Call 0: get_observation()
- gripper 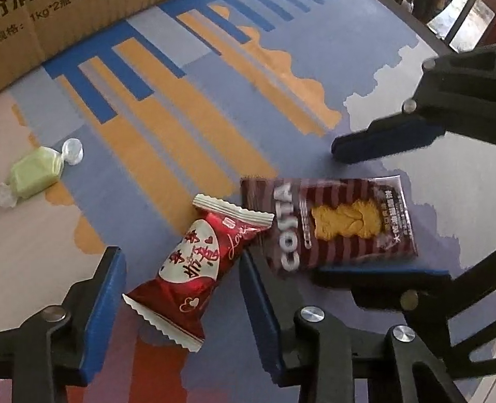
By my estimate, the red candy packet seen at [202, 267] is 0.112 m from the camera.
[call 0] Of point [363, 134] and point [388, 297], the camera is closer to point [388, 297].
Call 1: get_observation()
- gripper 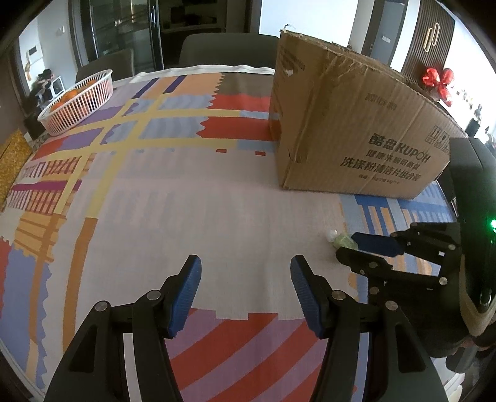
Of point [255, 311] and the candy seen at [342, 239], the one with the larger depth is the candy seen at [342, 239].
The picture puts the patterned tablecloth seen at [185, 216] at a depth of 0.183 m.
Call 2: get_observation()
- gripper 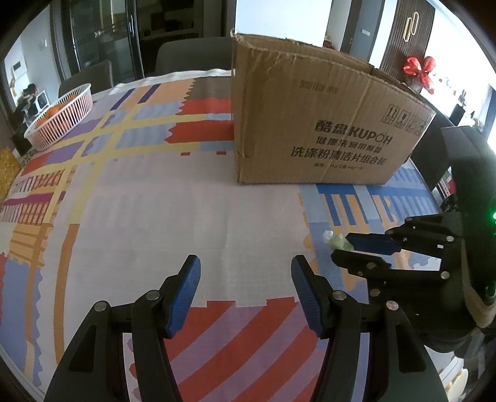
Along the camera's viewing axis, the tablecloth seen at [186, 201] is 0.204 m out.
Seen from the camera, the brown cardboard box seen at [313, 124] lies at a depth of 0.147 m.
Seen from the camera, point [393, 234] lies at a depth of 0.131 m.
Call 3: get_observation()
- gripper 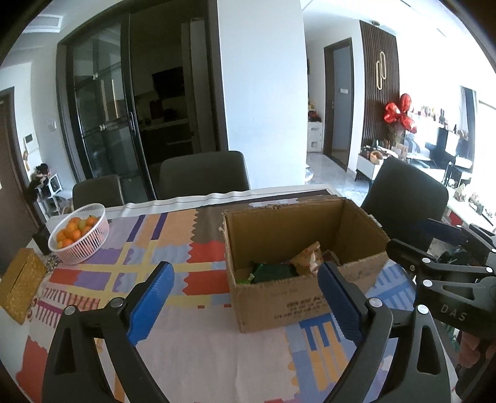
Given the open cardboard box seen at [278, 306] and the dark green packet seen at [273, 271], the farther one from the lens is the dark green packet.
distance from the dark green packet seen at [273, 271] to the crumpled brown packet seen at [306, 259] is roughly 0.069 m
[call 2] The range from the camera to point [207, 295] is 0.154 m.
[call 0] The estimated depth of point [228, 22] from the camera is 0.185 m.
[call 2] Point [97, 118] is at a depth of 0.318 m.
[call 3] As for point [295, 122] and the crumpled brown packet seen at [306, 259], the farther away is point [295, 122].
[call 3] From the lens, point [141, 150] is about 1.357 m away.
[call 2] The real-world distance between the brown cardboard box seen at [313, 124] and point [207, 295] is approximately 0.178 m.
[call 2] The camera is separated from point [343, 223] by 0.201 m.
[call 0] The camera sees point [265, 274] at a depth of 0.100 m.
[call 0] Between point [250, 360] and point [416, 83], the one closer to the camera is point [250, 360].
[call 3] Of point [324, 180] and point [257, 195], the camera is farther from point [324, 180].
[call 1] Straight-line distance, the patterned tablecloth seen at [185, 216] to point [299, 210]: 0.117 m.
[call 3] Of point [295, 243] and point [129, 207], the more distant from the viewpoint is point [129, 207].
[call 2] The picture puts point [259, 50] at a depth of 0.094 m.
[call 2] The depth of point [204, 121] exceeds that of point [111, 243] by 0.124 m.
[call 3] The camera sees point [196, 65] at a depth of 1.108 m.
